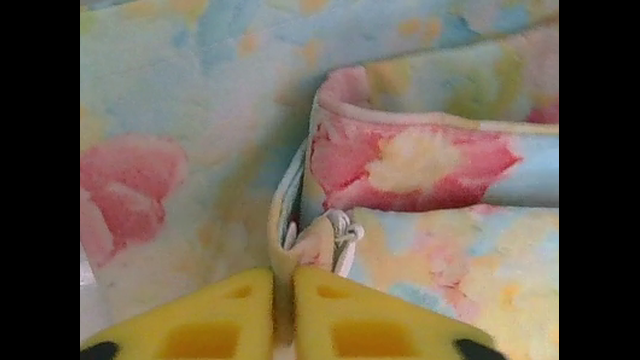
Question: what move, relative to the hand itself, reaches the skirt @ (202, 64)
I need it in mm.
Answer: 19 mm to the left, 35 mm up, 34 mm forward

